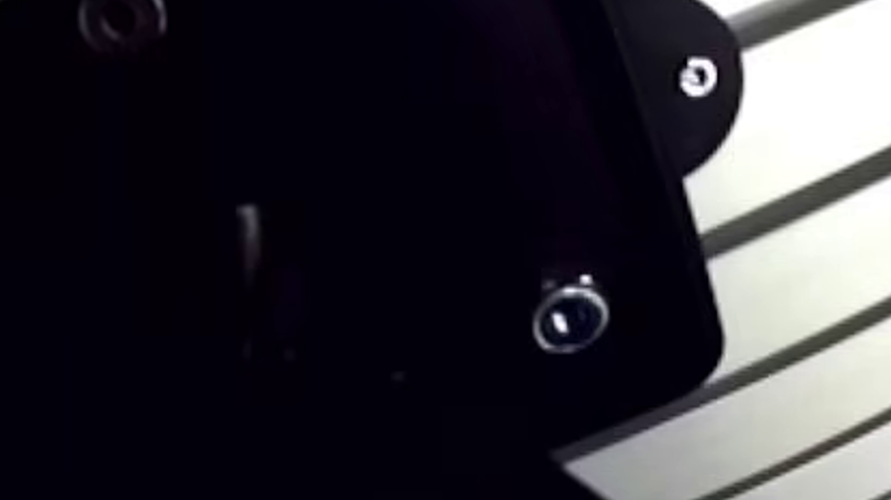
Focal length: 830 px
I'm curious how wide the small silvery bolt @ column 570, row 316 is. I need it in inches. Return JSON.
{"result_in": 0.7}

